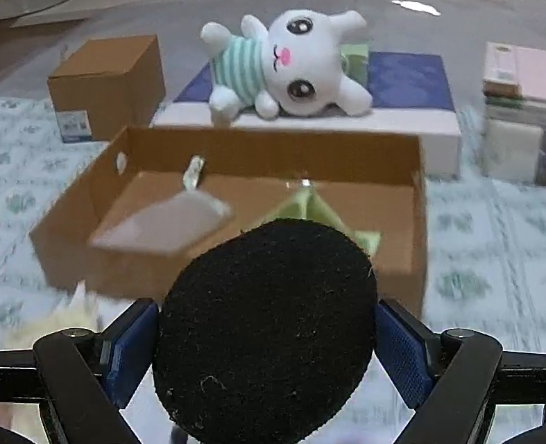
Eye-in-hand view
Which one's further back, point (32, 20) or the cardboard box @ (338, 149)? Point (32, 20) sits farther back.
